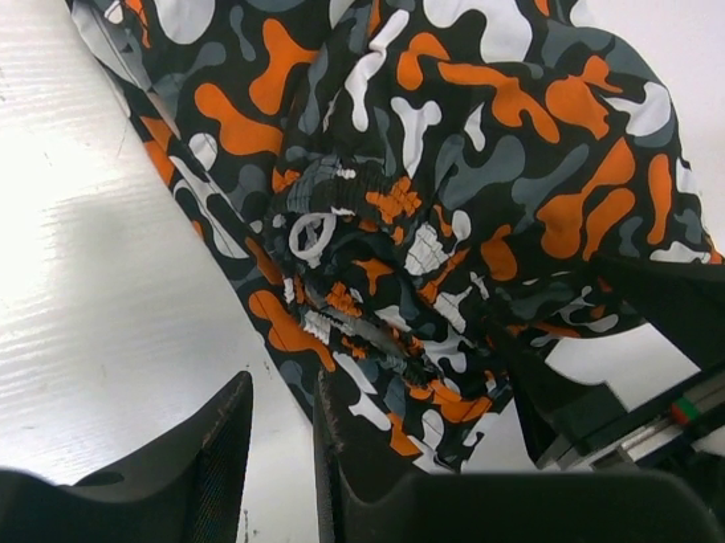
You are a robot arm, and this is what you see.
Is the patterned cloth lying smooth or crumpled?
Crumpled and bunched up
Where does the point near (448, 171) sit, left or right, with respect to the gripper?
My answer: right.
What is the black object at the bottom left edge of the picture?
A gripper with black fingers
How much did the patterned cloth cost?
Can't tell from the photo
